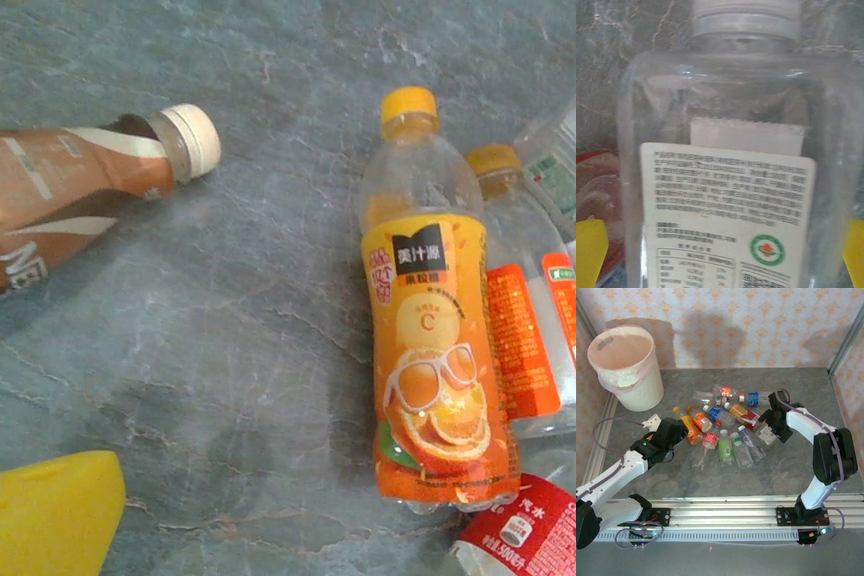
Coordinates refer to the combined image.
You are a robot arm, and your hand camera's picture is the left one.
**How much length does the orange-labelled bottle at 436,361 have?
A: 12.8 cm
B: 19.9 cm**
B

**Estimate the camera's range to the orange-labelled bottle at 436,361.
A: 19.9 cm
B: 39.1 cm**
A

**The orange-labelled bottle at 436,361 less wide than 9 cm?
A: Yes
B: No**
A

